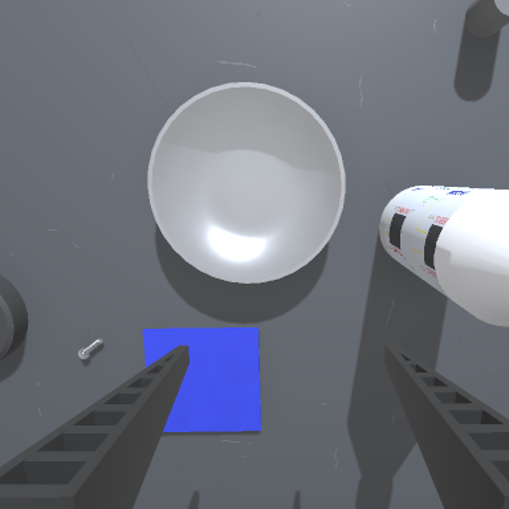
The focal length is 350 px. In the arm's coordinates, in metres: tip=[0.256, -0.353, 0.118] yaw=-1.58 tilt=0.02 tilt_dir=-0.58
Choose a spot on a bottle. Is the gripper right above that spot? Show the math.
Bottle: at (507, 256)
Where the gripper would land: (283, 266)
Error right in the image ≈ 0.094 m
Error up in the image ≈ 0.041 m
Image right, in the arm's axes = (cos(yaw), sin(yaw)) = (cos(-1.58), sin(-1.58)) = (-0.009, -1.000)
Image up, in the arm's axes = (-sin(yaw), cos(yaw)) = (1.000, -0.009)
Move = error right · image right + error up · image up = 0.094 · (-0.009, -1.000) + 0.041 · (1.000, -0.009) = (0.040, -0.094) m
Target = tip + move = (0.256, -0.353) + (0.040, -0.094) = (0.296, -0.447) m
Length of the move = √(0.040² + (-0.094)²) = 0.102 m
Lined up (within 0.02 m)? 0.102 ≥ 0.02, so no
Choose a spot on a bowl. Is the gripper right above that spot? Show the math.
Bowl: at (247, 182)
Where the gripper would land: (283, 266)
Error right in the image ≈ -0.029 m
Error up in the image ≈ 0.071 m
Image right, in the arm's axes = (cos(yaw), sin(yaw)) = (cos(-1.58), sin(-1.58)) = (-0.009, -1.000)
Image up, in the arm's axes = (-sin(yaw), cos(yaw)) = (1.000, -0.009)
Move = error right · image right + error up · image up = -0.029 · (-0.009, -1.000) + 0.071 · (1.000, -0.009) = (0.071, 0.028) m
Target = tip + move = (0.256, -0.353) + (0.071, 0.028) = (0.327, -0.325) m
Length of the move = √(0.071² + 0.028²) = 0.076 m
Lined up (within 0.02 m)? 0.076 ≥ 0.02, so no
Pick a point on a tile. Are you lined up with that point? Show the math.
Tile: at (212, 378)
Where the gripper would land: (283, 266)
Error right in the image ≈ -0.065 m
Error up in the image ≈ -0.102 m
Image right, in the arm's axes = (cos(yaw), sin(yaw)) = (cos(-1.58), sin(-1.58)) = (-0.009, -1.000)
Image up, in the arm's axes = (-sin(yaw), cos(yaw)) = (1.000, -0.009)
Move = error right · image right + error up · image up = -0.065 · (-0.009, -1.000) + (-0.102) · (1.000, -0.009) = (-0.101, 0.066) m
Target = tip + move = (0.256, -0.353) + (-0.101, 0.066) = (0.155, -0.287) m
Length of the move = √((-0.101)² + 0.066²) = 0.121 m
Lined up (within 0.02 m)? 0.121 ≥ 0.02, so no
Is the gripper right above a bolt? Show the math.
Bolt: at (89, 349)
Where the gripper would land: (283, 266)
Error right in the image ≈ -0.171 m
Error up in the image ≈ -0.072 m
Image right, in the arm's axes = (cos(yaw), sin(yaw)) = (cos(-1.58), sin(-1.58)) = (-0.009, -1.000)
Image up, in the arm's axes = (-sin(yaw), cos(yaw)) = (1.000, -0.009)
Move = error right · image right + error up · image up = -0.171 · (-0.009, -1.000) + (-0.072) · (1.000, -0.009) = (-0.070, 0.172) m
Target = tip + move = (0.256, -0.353) + (-0.070, 0.172) = (0.186, -0.181) m
Length of the move = √((-0.070)² + 0.172²) = 0.186 m
Lined up (within 0.02 m)? 0.186 ≥ 0.02, so no
